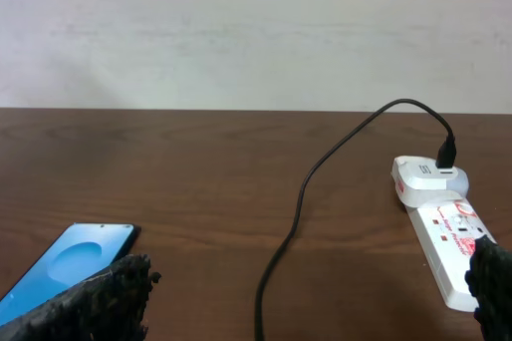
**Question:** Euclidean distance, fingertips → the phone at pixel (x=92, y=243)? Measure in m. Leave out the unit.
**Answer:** 0.302

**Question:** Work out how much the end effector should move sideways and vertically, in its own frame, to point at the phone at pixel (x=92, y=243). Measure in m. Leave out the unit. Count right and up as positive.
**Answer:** [-0.203, -0.133]

